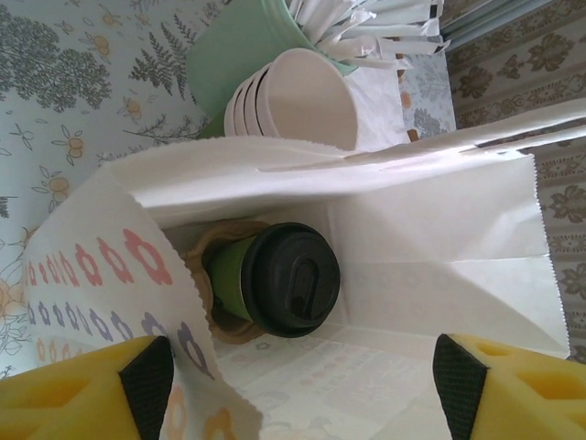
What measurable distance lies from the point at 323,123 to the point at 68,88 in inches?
8.42

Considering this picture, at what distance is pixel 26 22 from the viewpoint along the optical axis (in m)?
0.280

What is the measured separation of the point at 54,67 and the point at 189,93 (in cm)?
11.5

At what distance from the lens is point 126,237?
10.0 centimetres

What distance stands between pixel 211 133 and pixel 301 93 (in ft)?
0.273

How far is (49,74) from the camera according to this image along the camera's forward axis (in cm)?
28.6

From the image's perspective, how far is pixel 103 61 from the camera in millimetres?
312

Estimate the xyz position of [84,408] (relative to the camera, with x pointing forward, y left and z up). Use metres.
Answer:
(0.060, 0.036, -0.032)

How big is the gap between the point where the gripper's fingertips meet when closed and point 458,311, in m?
0.173

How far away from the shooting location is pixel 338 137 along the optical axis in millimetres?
283

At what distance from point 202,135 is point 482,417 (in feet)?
0.998

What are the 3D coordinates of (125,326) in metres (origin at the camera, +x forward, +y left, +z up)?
(0.117, 0.056, -0.035)

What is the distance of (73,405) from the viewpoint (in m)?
0.061

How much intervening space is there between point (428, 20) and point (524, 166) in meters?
0.153

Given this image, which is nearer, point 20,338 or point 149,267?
point 149,267

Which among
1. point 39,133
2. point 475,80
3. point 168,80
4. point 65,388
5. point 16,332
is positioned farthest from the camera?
point 475,80

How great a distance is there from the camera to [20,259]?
0.261m

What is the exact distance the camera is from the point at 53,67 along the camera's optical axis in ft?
0.945

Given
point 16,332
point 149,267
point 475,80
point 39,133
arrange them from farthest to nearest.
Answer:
point 475,80 > point 39,133 > point 16,332 > point 149,267

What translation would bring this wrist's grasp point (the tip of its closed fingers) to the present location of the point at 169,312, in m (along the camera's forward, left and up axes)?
(0.000, 0.035, 0.010)

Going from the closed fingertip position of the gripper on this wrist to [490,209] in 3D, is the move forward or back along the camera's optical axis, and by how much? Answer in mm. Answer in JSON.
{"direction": "forward", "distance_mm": 116}

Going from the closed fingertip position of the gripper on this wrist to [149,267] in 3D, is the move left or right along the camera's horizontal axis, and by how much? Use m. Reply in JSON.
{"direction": "left", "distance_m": 0.041}

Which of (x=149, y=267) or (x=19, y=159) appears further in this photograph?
(x=19, y=159)

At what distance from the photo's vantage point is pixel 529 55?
67.8 cm

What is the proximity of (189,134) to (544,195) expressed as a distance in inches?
26.07

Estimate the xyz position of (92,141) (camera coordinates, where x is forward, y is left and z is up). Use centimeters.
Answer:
(30.0, 17.3, 6.7)

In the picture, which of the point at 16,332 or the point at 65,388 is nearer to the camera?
the point at 65,388
